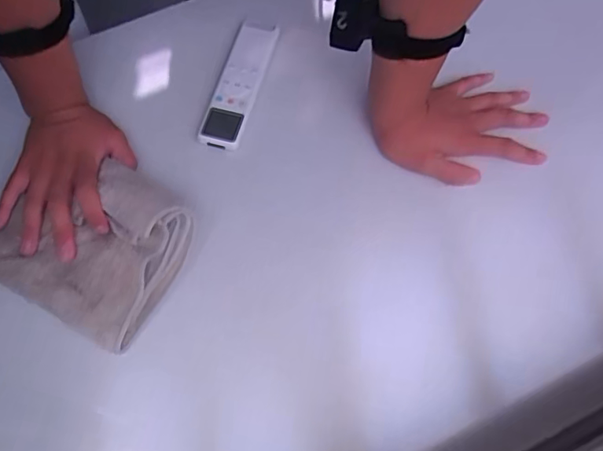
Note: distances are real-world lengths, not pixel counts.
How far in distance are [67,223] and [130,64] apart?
0.749 ft

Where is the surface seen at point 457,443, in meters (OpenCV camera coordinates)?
(0.123, 0.175, 0.434)

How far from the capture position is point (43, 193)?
461 millimetres

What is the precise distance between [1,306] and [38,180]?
0.12 m

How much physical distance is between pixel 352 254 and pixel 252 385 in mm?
160

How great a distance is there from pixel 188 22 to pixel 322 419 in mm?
482

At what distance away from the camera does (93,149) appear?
0.48 metres

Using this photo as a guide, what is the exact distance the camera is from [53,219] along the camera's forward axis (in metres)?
0.46

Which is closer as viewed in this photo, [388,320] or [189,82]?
[388,320]

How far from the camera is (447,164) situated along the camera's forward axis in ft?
1.77

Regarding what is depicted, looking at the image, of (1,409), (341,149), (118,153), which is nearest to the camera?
(1,409)

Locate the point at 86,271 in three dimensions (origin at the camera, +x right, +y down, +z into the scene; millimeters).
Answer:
(-194, 42, 441)

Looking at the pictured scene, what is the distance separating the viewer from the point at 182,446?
41.4cm

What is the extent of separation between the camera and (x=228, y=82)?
561mm

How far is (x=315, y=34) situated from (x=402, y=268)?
30.7 centimetres

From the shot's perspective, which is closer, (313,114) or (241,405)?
(241,405)

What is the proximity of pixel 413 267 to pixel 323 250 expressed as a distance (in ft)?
0.28

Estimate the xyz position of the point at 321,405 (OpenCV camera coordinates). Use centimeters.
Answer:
(1.6, 15.3, 44.2)

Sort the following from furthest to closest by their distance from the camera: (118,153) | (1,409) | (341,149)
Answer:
(341,149)
(118,153)
(1,409)

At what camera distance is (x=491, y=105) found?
57.5 centimetres

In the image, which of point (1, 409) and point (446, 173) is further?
point (446, 173)

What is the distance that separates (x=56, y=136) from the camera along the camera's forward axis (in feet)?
1.55

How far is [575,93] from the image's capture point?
1.96 metres
